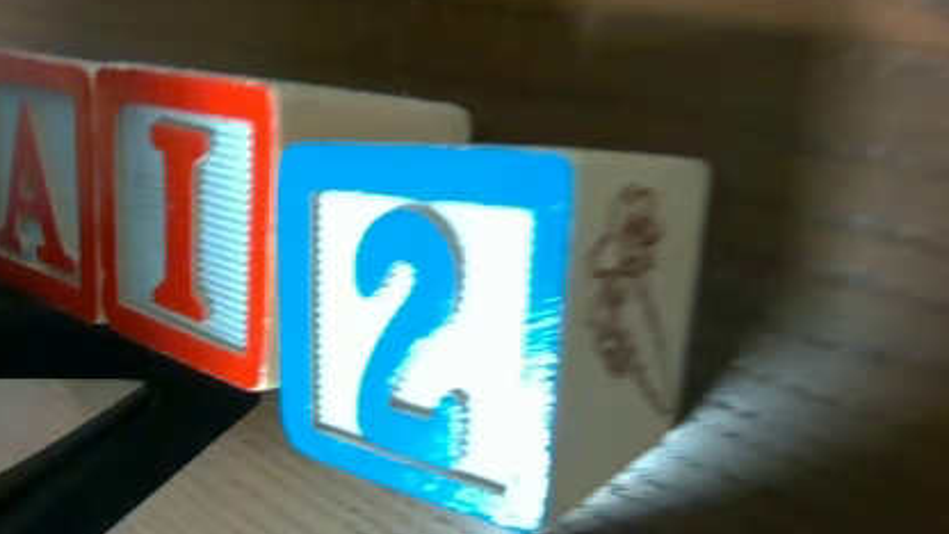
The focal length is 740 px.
Input: I'm about to grab the block @ (x=491, y=263). How wide is it? A rough figure will do.
Output: That'd be about 4cm.
